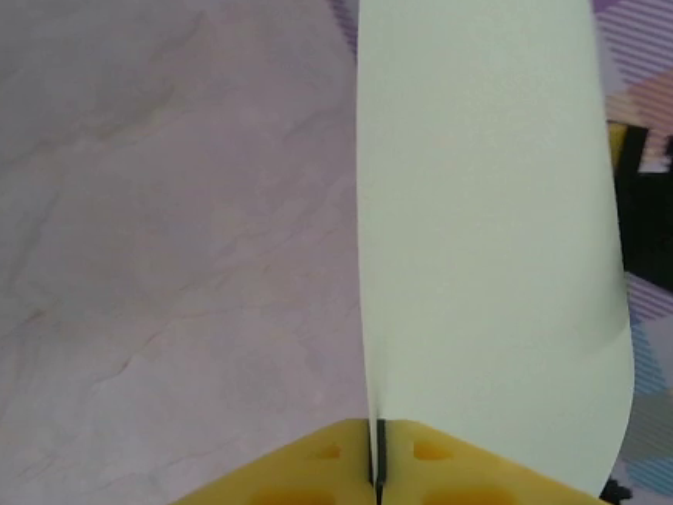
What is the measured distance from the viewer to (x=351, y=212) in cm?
58.2

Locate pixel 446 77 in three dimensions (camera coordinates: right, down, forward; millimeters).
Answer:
(26, -41, 139)

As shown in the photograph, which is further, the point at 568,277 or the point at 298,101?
the point at 298,101

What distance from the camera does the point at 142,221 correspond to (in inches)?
15.06

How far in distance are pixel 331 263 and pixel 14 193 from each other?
0.870 ft

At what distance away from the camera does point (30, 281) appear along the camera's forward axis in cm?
31.4

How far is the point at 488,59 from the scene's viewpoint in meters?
0.145

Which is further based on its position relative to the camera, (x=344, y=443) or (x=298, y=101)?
(x=298, y=101)

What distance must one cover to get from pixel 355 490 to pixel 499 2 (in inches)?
4.79

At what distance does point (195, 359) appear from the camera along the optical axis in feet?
1.249

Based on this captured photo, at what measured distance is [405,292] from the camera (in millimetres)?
142

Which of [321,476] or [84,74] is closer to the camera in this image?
[321,476]

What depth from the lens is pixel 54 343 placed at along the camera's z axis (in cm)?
31.4

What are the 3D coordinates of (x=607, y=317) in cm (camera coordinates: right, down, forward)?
(8.7, 2.1, 19.1)

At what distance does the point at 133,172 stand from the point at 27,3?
11.5cm

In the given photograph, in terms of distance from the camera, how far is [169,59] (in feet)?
1.469

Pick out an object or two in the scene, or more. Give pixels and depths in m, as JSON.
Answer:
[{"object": "sheet", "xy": [483, 162], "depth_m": 0.149}]

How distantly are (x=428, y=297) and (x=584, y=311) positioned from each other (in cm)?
6.6
